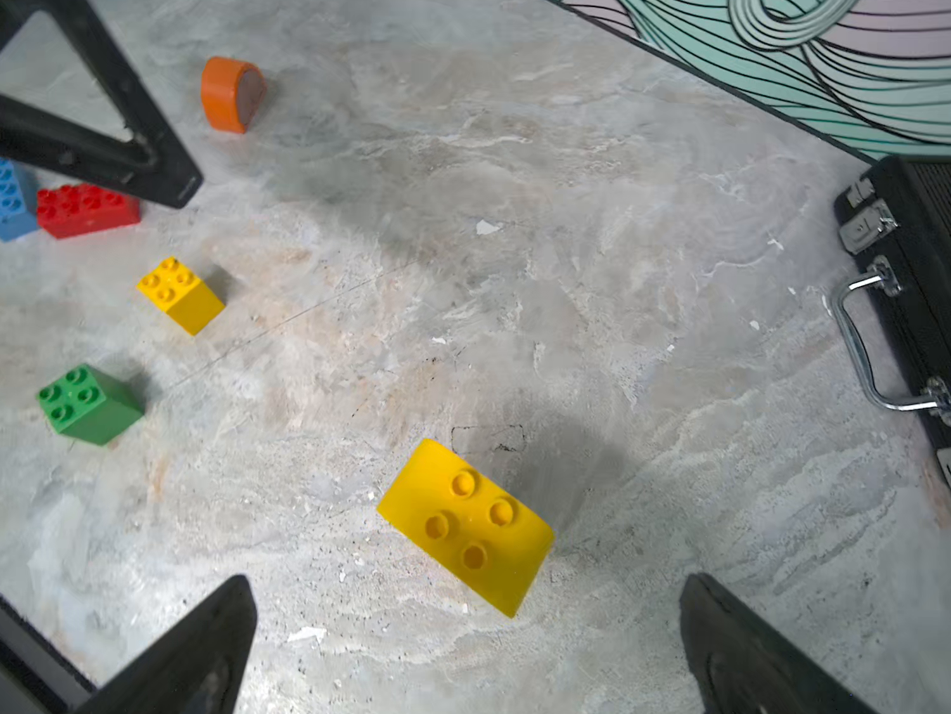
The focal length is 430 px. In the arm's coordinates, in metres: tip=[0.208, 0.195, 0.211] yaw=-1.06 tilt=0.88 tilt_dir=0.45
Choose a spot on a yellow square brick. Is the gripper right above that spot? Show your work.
Yellow square brick: pixel (445, 505)
Where the gripper would land: (452, 586)
Offset right in the picture ≈ -0.003 m
Offset up in the picture ≈ 0.025 m
Picture right, in the arm's axes = (cos(yaw), sin(yaw)) = (cos(-1.06), sin(-1.06)) = (0.489, -0.872)
Picture up, in the arm's axes = (-sin(yaw), cos(yaw)) = (0.872, 0.489)
Move = offset right × picture right + offset up × picture up = -0.003 × (0.489, -0.872) + 0.025 × (0.872, 0.489) = (0.020, 0.015) m
Goal = tip + move = (0.208, 0.195) + (0.020, 0.015) = (0.228, 0.210) m
Distance to move = √(0.020² + 0.015²) = 0.025 m
Lined up (within 0.02 m)? 0.025 ≥ 0.02, so no
